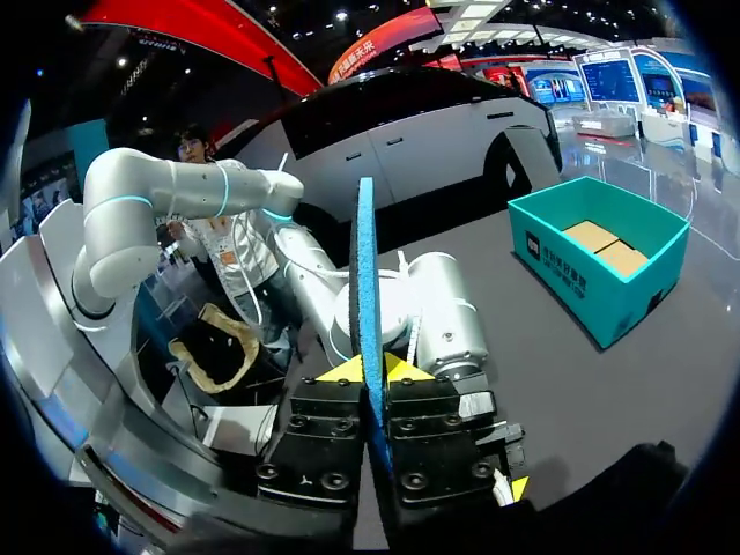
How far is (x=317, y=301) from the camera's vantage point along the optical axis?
1.338 feet

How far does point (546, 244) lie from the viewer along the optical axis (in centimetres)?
38.5

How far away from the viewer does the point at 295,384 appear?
0.480m

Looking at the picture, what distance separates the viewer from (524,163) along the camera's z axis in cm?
65.5

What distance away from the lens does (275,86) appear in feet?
11.791

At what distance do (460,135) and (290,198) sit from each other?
2.250 meters

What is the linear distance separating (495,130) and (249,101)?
4.600 metres

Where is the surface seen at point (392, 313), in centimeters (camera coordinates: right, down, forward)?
(2.2, 6.2, 32.0)

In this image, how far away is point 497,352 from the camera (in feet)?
1.192

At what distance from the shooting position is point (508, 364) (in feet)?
1.091

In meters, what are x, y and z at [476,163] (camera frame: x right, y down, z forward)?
(1.059, -1.077, 2.251)

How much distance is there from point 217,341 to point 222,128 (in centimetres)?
469.6

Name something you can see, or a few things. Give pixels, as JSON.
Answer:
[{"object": "insole", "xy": [367, 290]}]

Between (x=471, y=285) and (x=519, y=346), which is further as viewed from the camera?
(x=471, y=285)

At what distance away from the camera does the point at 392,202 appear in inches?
97.93

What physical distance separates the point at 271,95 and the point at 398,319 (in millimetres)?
5273

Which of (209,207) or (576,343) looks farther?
(209,207)

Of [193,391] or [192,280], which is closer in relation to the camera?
[193,391]
